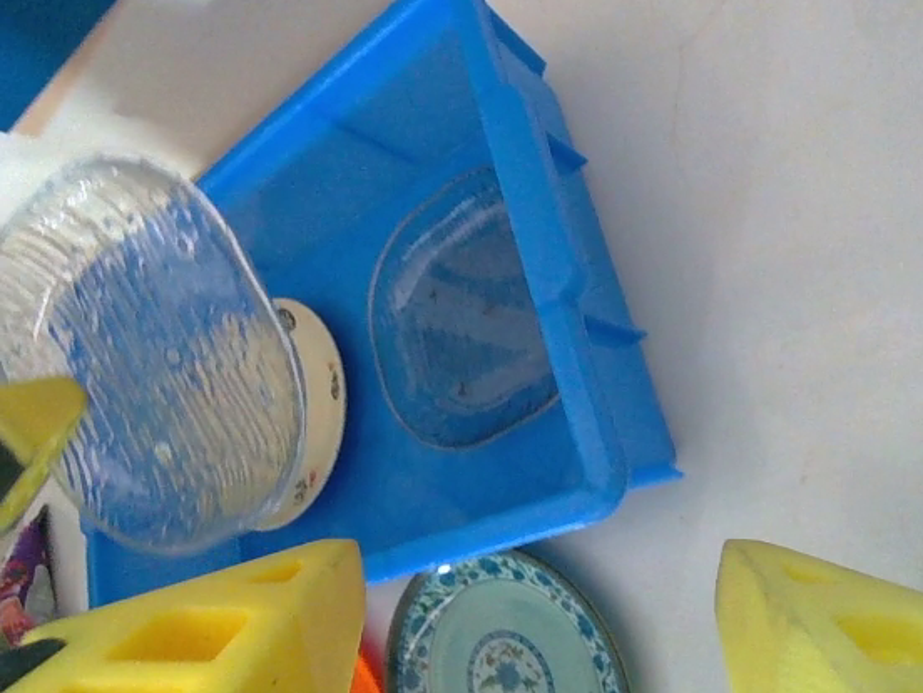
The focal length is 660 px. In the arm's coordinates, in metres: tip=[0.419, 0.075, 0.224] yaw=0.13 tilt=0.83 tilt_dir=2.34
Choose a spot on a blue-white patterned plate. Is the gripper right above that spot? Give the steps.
Blue-white patterned plate: pixel (504, 655)
Going straight down, the gripper lands at: (819, 495)
Error right in the image ≈ -0.154 m
Error up in the image ≈ -0.086 m
Image right, in the arm's axes = (cos(yaw), sin(yaw)) = (cos(0.13), sin(0.13)) = (0.992, 0.130)
Image up, in the arm's axes = (-sin(yaw), cos(yaw)) = (-0.130, 0.992)
Move = error right × image right + error up × image up = -0.154 × (0.992, 0.130) + (-0.086) × (-0.130, 0.992) = (-0.142, -0.105) m
New position = tip + move = (0.419, 0.075) + (-0.142, -0.105) = (0.277, -0.030) m
Distance to move = √((-0.142)² + (-0.105)²) = 0.177 m
Lined up (within 0.02 m)? 0.177 ≥ 0.02, so no
